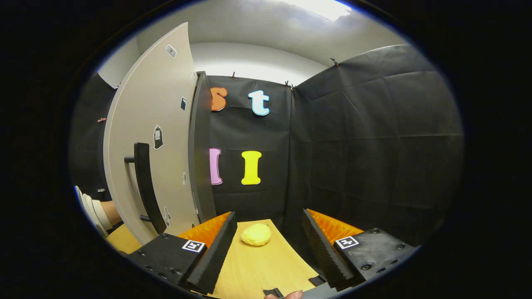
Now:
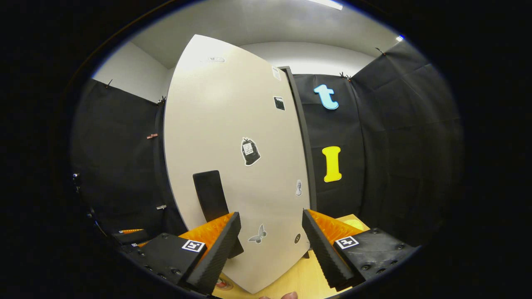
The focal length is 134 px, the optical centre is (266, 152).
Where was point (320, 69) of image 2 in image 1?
[265, 75]
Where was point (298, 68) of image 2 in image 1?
[242, 72]
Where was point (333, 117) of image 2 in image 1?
[262, 123]
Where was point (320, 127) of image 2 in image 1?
[245, 131]
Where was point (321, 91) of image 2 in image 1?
[255, 97]
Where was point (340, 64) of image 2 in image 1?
[289, 72]
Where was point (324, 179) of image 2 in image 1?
[241, 181]
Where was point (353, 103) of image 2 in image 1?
[288, 112]
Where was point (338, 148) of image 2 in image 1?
[259, 154]
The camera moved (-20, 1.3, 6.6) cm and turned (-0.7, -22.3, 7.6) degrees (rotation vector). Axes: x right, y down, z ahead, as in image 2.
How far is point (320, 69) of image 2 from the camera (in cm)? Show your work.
Match in image 1: (265, 75)
Lens distortion: too large to triangulate
Depth by eye ~ 96.7 cm
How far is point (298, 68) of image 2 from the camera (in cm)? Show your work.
Match in image 1: (242, 72)
Lens distortion: too large to triangulate
Depth by eye ~ 97.9 cm
